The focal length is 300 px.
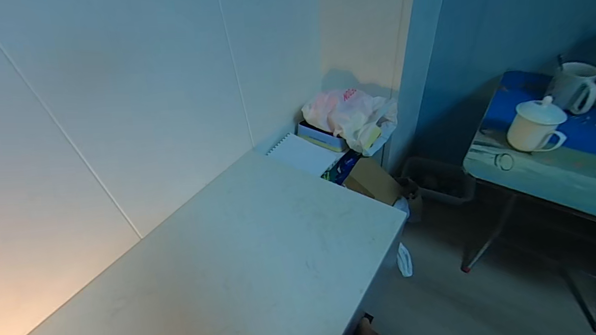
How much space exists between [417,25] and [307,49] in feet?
1.46

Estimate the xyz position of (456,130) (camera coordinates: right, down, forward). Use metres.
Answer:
(0.678, -0.159, 1.291)

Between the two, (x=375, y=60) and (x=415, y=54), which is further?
(x=415, y=54)

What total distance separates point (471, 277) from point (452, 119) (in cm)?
63.9

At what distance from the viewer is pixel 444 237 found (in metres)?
1.21

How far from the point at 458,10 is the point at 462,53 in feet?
0.49

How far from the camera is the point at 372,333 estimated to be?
2.071 ft

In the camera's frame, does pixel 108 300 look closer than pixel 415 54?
Yes

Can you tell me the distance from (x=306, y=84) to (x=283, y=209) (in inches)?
20.36

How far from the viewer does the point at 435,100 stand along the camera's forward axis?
1.29 m

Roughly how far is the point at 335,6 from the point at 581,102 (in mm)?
778

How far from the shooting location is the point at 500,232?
1.07 metres

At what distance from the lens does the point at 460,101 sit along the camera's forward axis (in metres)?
1.22

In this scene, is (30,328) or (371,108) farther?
(371,108)

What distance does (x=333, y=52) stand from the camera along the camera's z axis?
1.03 meters

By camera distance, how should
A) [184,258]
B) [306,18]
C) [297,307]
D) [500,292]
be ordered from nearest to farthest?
1. [297,307]
2. [184,258]
3. [306,18]
4. [500,292]

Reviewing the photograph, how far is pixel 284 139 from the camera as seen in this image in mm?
1075

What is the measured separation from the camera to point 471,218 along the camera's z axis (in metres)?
1.15

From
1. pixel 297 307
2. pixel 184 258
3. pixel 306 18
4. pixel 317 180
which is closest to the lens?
pixel 297 307

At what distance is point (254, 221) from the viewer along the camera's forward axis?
29.23 inches

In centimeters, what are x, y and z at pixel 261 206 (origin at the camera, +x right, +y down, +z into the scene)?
(-9.5, 10.1, 77.9)

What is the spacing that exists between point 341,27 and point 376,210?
0.60 m

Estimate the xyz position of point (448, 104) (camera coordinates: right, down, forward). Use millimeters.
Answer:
(630, -262, 1263)
